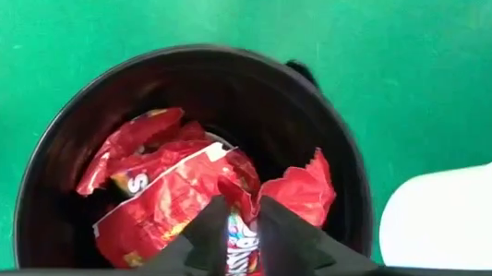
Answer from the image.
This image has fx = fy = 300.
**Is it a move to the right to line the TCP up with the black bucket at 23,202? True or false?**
False.

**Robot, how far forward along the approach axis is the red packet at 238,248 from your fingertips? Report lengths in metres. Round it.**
About 0.03 metres, forward only.

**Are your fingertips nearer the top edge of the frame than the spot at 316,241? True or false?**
True.

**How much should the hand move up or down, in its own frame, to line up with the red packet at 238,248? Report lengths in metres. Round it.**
Shift 0.04 metres down.

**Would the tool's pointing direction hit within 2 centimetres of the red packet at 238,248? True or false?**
False.

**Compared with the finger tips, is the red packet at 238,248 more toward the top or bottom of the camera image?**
The red packet at 238,248 is closer to the bottom edge than the finger tips.

